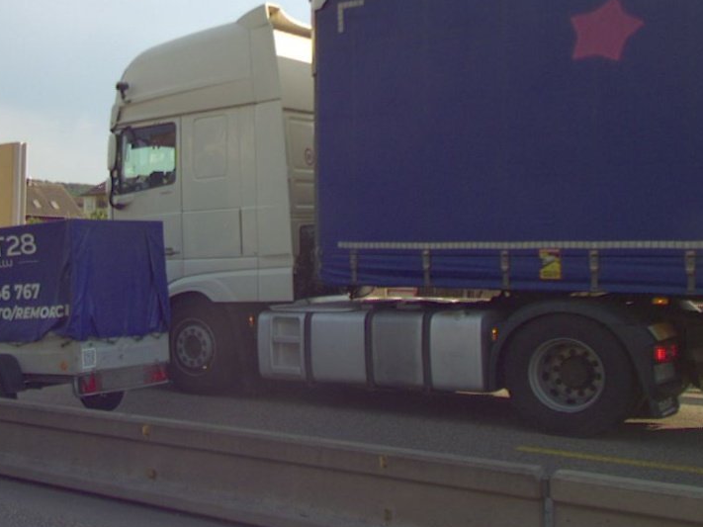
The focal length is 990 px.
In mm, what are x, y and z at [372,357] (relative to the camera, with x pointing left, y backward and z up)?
(-161, -9304, -831)

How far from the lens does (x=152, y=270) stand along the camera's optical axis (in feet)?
24.2

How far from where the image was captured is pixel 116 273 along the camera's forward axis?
23.9 ft

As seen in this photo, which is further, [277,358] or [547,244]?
[277,358]

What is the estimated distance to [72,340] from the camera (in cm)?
746

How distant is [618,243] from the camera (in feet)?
27.2

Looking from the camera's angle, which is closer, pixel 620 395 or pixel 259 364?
pixel 620 395

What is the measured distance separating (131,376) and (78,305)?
0.76 metres

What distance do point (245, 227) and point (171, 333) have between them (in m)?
2.45

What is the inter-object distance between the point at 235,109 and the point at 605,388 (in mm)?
4250

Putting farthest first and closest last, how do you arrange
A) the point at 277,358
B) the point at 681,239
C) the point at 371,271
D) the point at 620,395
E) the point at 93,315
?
the point at 277,358 > the point at 371,271 > the point at 620,395 > the point at 681,239 > the point at 93,315

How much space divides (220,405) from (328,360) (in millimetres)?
1127

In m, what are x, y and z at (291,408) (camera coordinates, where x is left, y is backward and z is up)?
(0.59, -9.61, -1.36)

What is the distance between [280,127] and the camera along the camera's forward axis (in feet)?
31.9

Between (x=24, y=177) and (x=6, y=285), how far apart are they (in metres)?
16.9

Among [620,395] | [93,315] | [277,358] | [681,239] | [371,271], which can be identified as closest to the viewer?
[93,315]

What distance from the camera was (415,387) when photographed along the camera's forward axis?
9.17m

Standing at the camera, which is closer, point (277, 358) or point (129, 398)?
point (129, 398)

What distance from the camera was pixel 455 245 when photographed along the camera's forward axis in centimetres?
890

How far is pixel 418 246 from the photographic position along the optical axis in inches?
356

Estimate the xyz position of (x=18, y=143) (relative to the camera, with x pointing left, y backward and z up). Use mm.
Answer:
(8206, -23481, 2895)

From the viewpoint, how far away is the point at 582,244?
27.5 feet

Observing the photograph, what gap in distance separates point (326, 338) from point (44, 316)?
291 cm
